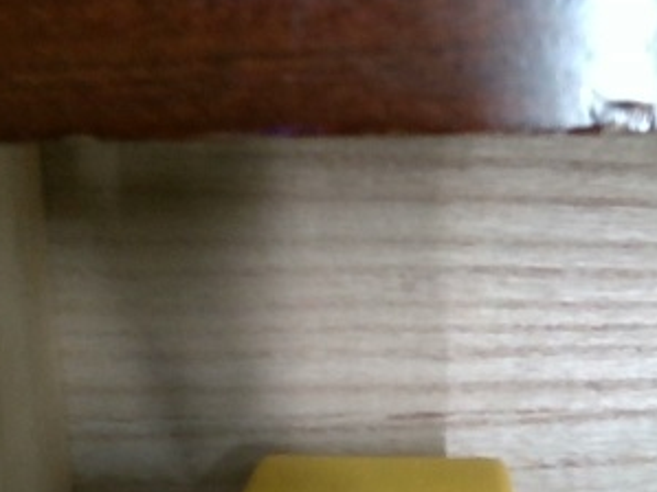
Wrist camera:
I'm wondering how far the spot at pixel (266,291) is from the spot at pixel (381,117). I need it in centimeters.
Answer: I get 9.6 centimeters.
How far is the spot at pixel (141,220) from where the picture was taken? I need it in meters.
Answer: It's roughly 0.180 meters from the lens.
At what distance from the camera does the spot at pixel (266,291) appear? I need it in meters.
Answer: 0.182 meters or so.
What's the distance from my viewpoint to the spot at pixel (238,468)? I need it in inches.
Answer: 7.4 inches.
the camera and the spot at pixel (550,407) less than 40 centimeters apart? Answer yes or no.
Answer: yes
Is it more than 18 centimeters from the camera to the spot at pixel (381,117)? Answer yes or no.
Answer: no
